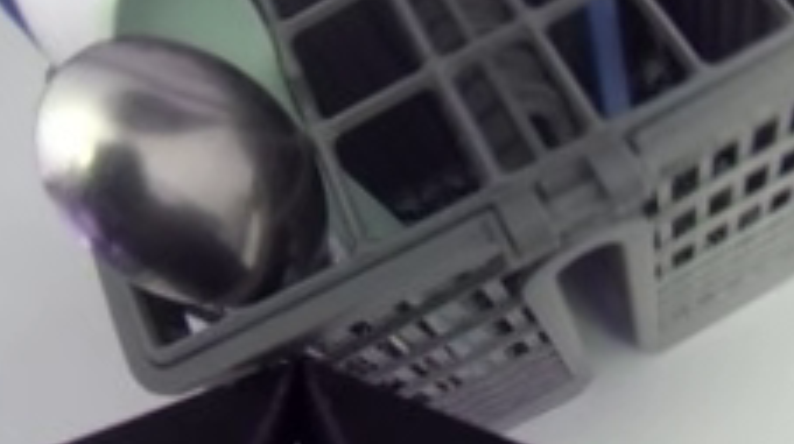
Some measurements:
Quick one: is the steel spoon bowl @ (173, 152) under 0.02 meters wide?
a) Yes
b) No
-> b
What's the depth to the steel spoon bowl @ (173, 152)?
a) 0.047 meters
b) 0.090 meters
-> b
